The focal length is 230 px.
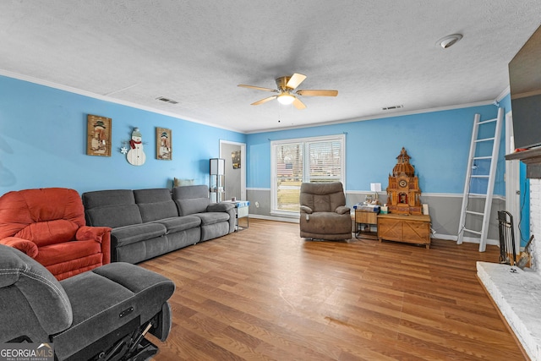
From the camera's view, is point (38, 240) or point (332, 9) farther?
point (38, 240)

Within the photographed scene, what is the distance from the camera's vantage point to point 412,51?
2469 mm

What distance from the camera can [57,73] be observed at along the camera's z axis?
9.80ft

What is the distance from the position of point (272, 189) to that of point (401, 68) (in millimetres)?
4351

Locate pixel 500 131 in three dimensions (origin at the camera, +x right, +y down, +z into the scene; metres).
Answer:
(3.77, -0.80, 3.83)

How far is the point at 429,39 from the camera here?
224cm

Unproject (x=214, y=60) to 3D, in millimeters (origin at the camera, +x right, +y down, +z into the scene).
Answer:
(-636, -1359, 2650)

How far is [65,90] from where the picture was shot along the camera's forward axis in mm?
3426

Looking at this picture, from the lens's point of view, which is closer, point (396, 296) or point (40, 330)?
point (40, 330)

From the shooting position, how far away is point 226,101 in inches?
164

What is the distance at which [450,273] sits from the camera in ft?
9.62

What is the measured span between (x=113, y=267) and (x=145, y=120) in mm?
3380

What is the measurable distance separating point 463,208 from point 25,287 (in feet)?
18.4

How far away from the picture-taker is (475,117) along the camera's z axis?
4.15 meters

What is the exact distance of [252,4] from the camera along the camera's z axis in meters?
1.78

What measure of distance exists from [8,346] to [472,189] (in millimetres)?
5912

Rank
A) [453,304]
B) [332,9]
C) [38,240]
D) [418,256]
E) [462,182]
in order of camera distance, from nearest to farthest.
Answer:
[332,9]
[453,304]
[38,240]
[418,256]
[462,182]

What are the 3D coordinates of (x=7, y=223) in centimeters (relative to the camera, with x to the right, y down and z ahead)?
(-294, 48, 261)

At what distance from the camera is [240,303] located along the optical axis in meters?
2.29

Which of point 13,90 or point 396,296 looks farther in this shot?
point 13,90

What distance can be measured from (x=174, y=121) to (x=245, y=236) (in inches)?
113

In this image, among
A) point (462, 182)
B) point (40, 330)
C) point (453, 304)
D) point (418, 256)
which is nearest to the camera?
point (40, 330)

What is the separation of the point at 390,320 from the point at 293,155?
15.5ft
